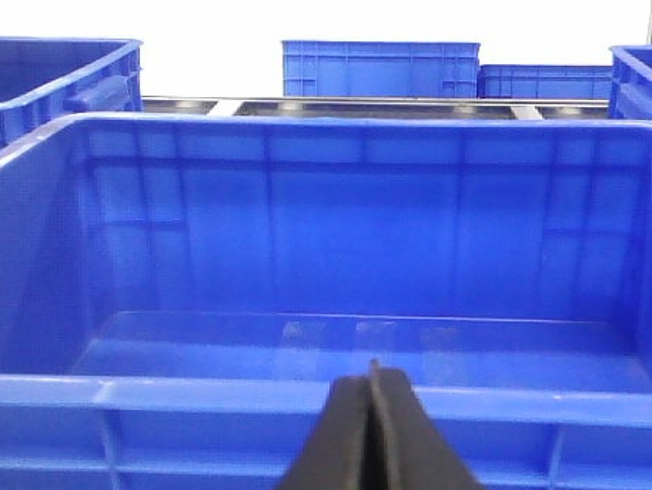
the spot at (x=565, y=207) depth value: 51 centimetres
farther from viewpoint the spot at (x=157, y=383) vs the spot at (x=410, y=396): the spot at (x=157, y=383)
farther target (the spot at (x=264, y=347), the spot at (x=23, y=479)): the spot at (x=264, y=347)
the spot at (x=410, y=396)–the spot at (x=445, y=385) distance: 40 centimetres
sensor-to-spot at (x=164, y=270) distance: 55 centimetres
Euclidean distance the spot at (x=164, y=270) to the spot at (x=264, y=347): 10 centimetres
